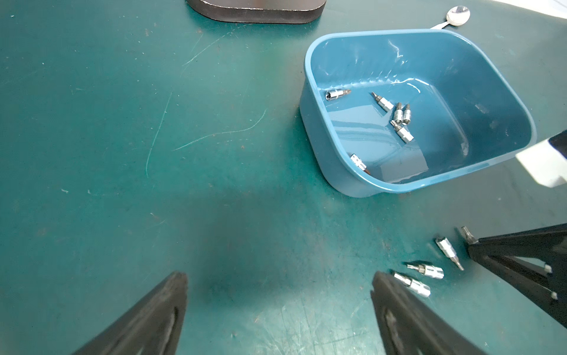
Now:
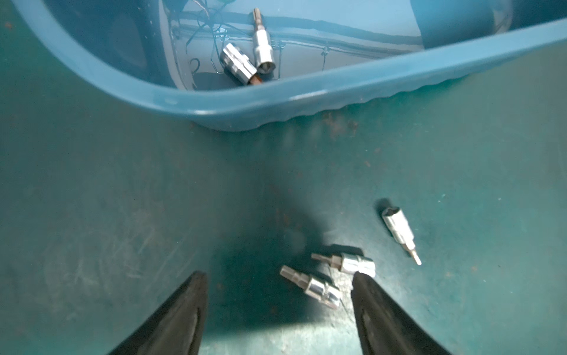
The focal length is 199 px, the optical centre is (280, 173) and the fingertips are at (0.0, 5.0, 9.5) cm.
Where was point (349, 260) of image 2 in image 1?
[428, 267]
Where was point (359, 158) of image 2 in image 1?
[416, 211]
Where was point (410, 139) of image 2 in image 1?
[438, 201]
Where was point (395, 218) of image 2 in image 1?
[444, 242]
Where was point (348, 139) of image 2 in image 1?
[408, 201]
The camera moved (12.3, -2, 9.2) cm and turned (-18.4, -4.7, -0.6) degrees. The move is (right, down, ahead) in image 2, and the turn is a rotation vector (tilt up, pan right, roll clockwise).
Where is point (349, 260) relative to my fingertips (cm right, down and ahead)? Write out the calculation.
Match in image 1: (428, 267)
Lens distortion: small
Corrected for the turn = (428, 267) rotated by (18.4, 4.7, 0.6) degrees = (438, 202)
Parallax in x = 438 − 349 = 89 px
Pixels from centre = 438 − 280 = 158 px
Depth = (focal length × move right − pixels from centre × move ahead) / parallax = (199 × 12.3 − 158 × 9.2) / 89 = (2447.7 − 1453.6) / 89 = 994.1 / 89 = 11.2 cm
Right of the camera ≈ 3.9 cm
Down from the camera ≈ 4.6 cm
From the fingertips = (right, down, depth) − fingertips = (3.9, 4.6, 11.2) − (0.0, 5.0, 9.5) = (3.9, -0.4, 1.7) cm
Is that point where the fingertips would close? no
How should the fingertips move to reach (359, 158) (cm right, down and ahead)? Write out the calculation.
Match in image 1: (416, 211)
Lens distortion: small
Corrected for the turn = (416, 211) rotated by (18.4, 4.7, 0.6) degrees = (440, 148)
Parallax in x = 440 − 359 = 81 px
Pixels from centre = 440 − 280 = 160 px
Depth = (focal length × move right − pixels from centre × move ahead) / parallax = (199 × 12.3 − 160 × 9.2) / 81 = (2447.7 − 1472) / 81 = 975.7 / 81 = 12.0 cm
Right of the camera = (x − centre x) × depth / focal length = (359 − 280) × 12.0 / 199 = 4.8 cm
Down from the camera = (y − centre y) × depth / focal length = (158 − 173) × 12.0 / 199 = -0.9 cm
From the fingertips = (right, down, depth) − fingertips = (4.8, -0.9, 12.0) − (0.0, 5.0, 9.5) = (4.8, -5.9, 2.5) cm
Is that point where the fingertips would close? no
